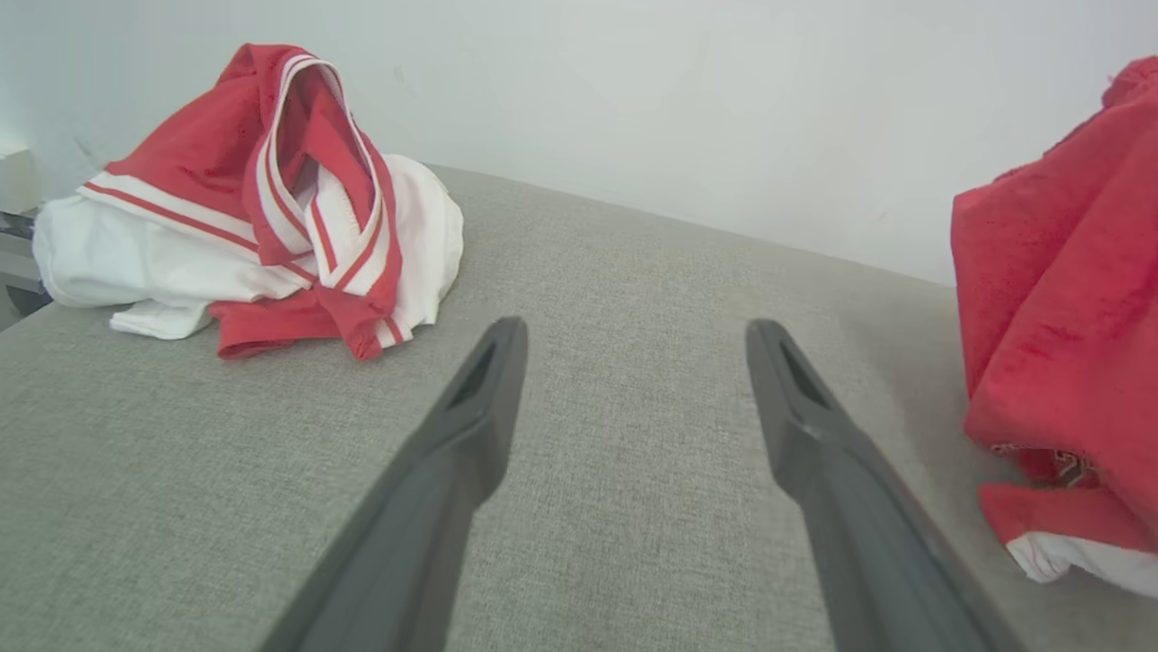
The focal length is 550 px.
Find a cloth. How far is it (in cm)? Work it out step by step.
Position in the image: (241, 220)
Edge pixels: (156, 128), (324, 336)
Span in pixels = sqrt((324 - 156)^2 + (336 - 128)^2) = 267 px
Actual span ≈ 12.8 cm
Depth = focal length * actual span / span in pixels = 550 * 12.8 / 267 = 26.4 cm
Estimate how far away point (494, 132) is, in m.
0.648
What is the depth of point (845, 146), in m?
0.611
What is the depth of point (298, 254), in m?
0.259
